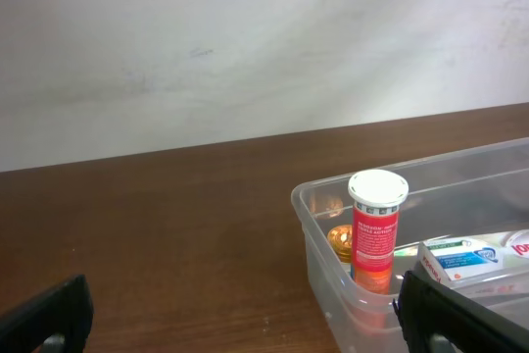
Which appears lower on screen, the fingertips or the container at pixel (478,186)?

The fingertips

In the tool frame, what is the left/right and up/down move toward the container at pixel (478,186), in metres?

Right by 0.236m, down by 0.079m

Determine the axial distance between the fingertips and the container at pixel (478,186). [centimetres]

21.6cm

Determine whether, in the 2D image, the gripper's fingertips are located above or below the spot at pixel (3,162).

Below

